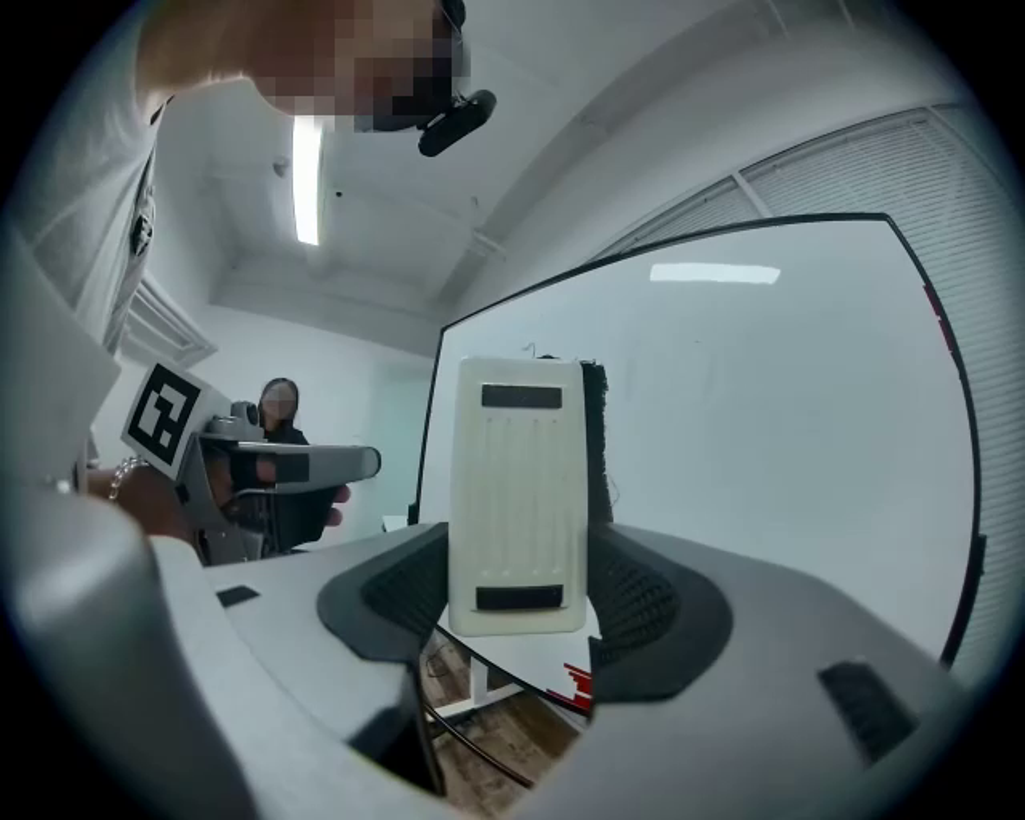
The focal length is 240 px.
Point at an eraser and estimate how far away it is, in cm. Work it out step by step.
Position in the image: (513, 481)
Edge pixels: (451, 496), (588, 498)
Size in pixels = sqrt((588 - 451)**2 + (498 - 496)**2) = 137 px
Physical size ~ 5.3 cm
Distance from the camera = focal length * physical size / size in pixels = 240 * 5.3 / 137 = 9.3 cm
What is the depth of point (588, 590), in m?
0.080
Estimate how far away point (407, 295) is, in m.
2.757
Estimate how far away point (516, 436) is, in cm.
9.4
